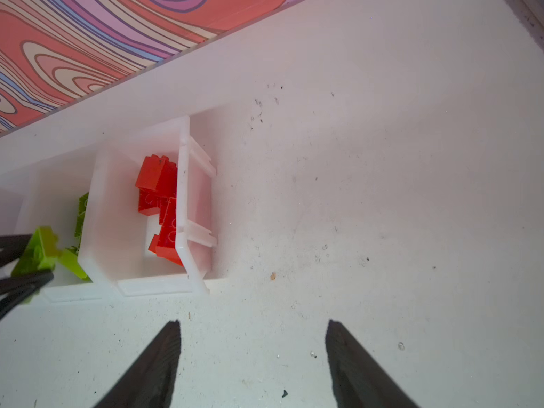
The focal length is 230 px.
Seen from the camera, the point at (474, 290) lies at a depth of 221 millimetres.
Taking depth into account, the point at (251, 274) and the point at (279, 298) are 40 millimetres apart.
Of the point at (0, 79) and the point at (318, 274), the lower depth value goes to the point at (318, 274).
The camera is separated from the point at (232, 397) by 236 millimetres.
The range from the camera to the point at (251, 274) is 267 millimetres.
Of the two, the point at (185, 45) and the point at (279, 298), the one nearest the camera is the point at (279, 298).
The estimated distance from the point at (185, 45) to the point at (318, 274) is 455 millimetres.
